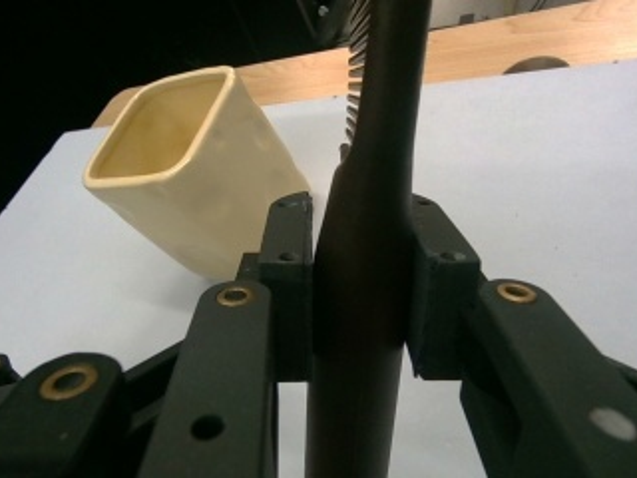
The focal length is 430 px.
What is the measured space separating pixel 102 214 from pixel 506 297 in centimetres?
42.2

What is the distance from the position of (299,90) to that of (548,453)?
0.423m

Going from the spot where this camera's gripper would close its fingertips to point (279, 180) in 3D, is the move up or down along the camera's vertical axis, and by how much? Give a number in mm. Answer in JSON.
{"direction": "up", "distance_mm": 41}

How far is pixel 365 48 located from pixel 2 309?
0.448 metres

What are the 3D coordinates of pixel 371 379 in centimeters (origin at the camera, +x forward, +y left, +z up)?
(9.1, -1.1, -3.0)

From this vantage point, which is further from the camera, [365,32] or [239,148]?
[239,148]

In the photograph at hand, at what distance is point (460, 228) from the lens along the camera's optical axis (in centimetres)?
25.3

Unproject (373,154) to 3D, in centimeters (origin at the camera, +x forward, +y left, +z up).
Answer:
(8.0, -1.0, 1.6)

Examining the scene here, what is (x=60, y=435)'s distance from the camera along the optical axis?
0.050 meters

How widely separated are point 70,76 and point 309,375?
135.1 cm

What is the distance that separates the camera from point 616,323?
0.193m

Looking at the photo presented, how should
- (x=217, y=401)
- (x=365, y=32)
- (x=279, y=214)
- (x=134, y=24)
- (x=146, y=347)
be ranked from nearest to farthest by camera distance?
(x=217, y=401), (x=365, y=32), (x=279, y=214), (x=146, y=347), (x=134, y=24)

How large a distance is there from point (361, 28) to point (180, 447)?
0.073 m

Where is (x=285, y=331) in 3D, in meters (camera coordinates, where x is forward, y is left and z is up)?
(0.081, 0.006, -0.017)

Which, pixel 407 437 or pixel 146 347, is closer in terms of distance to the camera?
pixel 407 437

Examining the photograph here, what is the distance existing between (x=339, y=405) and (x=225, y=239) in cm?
15.9

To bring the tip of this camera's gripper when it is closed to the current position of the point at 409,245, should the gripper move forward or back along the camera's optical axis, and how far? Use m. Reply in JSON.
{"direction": "back", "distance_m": 0.026}

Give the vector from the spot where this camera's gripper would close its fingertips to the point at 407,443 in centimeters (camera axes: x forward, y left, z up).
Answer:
(8.9, -3.2, -8.9)

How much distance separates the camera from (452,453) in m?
0.191

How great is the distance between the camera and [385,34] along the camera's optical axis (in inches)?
2.94

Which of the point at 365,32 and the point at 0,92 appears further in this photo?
the point at 0,92

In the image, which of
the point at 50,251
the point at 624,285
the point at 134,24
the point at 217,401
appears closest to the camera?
the point at 217,401

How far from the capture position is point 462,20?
1471 millimetres

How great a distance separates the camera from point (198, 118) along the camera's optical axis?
276 mm

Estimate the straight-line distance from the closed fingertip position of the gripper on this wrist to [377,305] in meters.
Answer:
0.027

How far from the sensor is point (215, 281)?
307 millimetres

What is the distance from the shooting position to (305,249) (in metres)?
0.084
